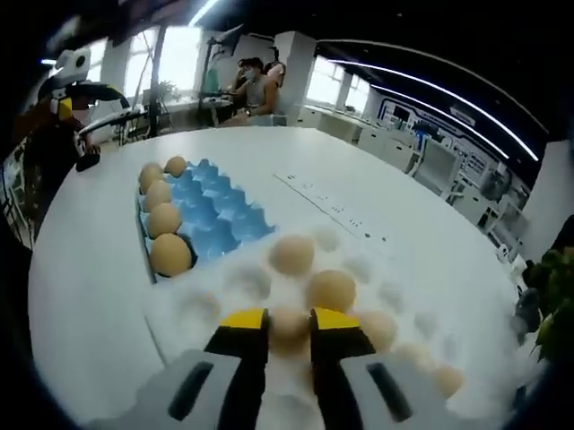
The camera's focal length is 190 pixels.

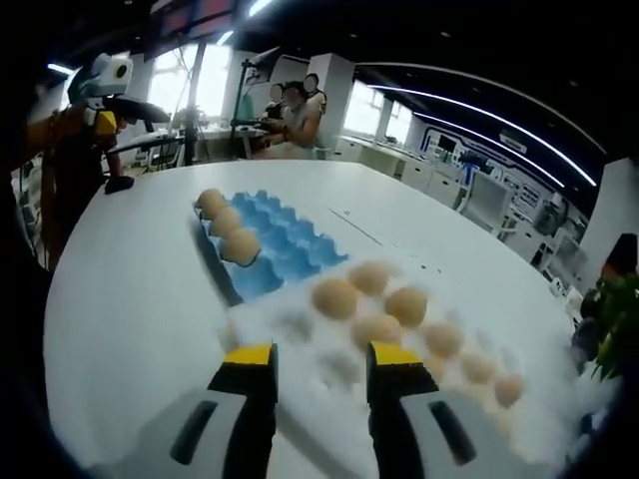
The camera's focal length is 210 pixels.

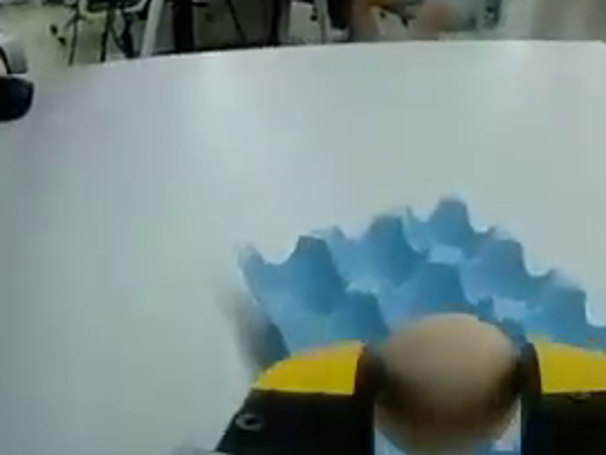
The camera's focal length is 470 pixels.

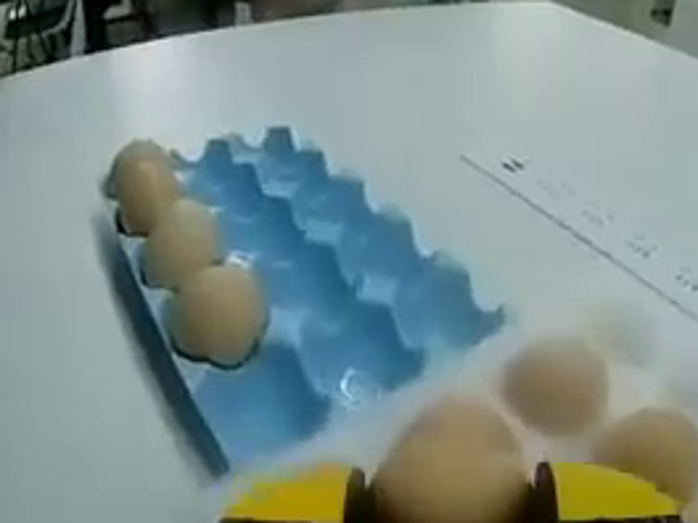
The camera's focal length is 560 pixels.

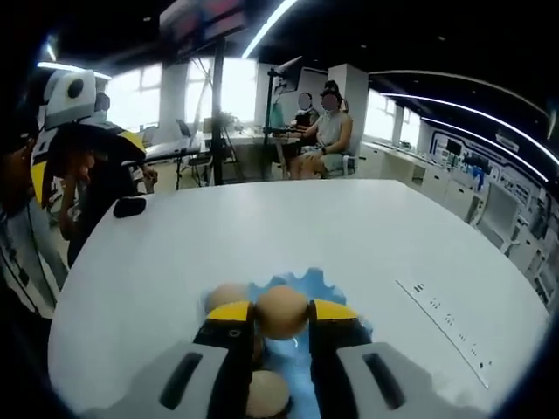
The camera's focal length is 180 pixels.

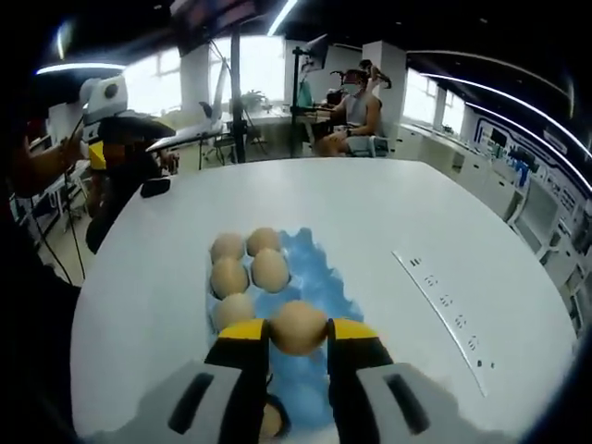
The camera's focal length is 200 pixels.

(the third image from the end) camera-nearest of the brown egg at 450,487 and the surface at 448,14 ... The brown egg at 450,487
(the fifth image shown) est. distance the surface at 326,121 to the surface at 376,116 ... 430.1 centimeters
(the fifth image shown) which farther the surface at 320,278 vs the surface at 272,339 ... The surface at 320,278
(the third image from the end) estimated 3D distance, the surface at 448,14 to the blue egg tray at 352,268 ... 69.1 centimeters
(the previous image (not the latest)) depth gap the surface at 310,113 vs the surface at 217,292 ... 215.0 centimeters
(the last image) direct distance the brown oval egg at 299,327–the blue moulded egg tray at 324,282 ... 12.3 centimeters
